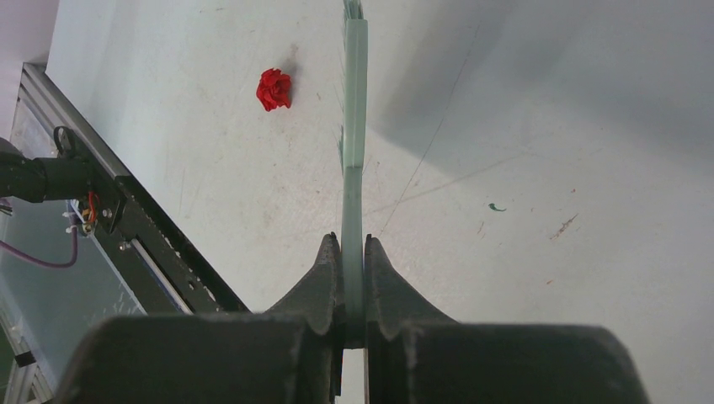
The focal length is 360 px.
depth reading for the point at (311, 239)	36 centimeters
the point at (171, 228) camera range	48 centimeters
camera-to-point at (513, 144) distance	26 centimeters
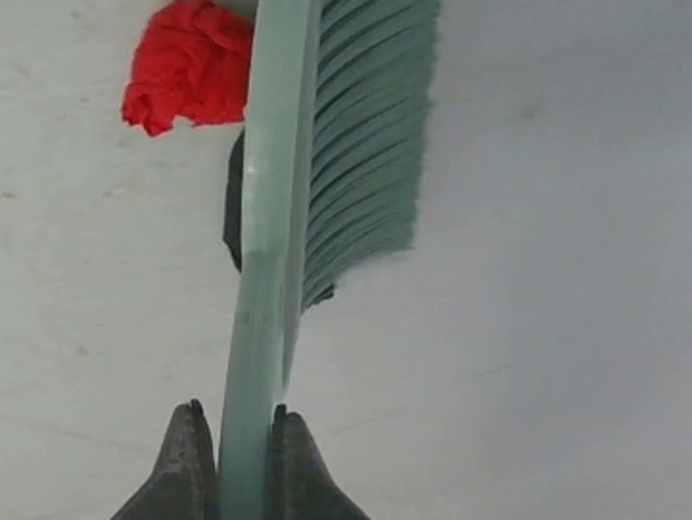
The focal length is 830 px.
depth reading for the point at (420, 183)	27 centimeters
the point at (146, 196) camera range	24 centimeters
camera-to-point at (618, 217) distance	32 centimeters
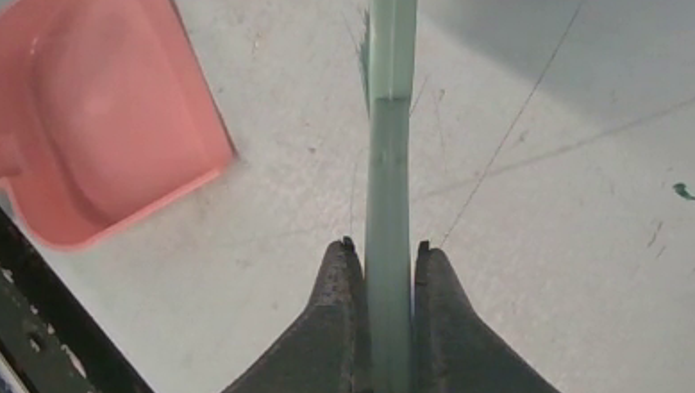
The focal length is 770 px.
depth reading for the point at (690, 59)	26 centimeters
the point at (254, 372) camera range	9 centimeters
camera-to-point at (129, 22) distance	41 centimeters
